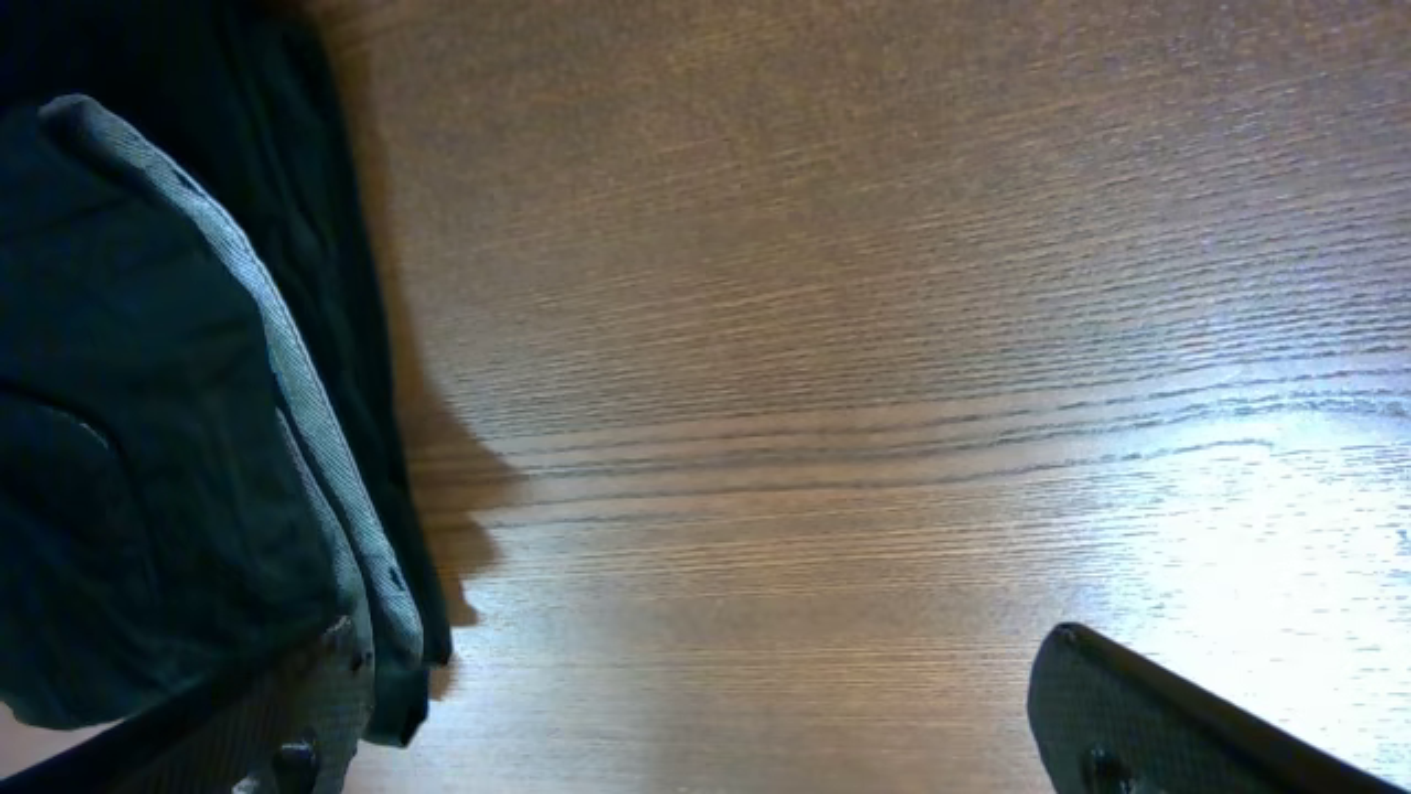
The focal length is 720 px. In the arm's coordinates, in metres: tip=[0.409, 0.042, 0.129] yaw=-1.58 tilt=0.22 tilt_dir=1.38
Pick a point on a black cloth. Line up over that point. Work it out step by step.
Black cloth: pixel (164, 561)
Where the gripper would land: (799, 339)
Error right in the picture ~ -0.266 m
Error up in the picture ~ -0.116 m
Picture right, in the arm's axes = (cos(yaw), sin(yaw)) = (cos(-1.58), sin(-1.58)) = (-0.009, -1.000)
Picture up, in the arm's axes = (-sin(yaw), cos(yaw)) = (1.000, -0.009)
Move = error right * picture right + error up * picture up = -0.266 * (-0.009, -1.000) + (-0.116) * (1.000, -0.009) = (-0.114, 0.267) m
Target = tip + move = (0.409, 0.042) + (-0.114, 0.267) = (0.295, 0.309) m
Length of the move = sqrt((-0.114)**2 + 0.267**2) = 0.290 m
Already lined up (within 0.02 m)? 0.290 >= 0.02, so no
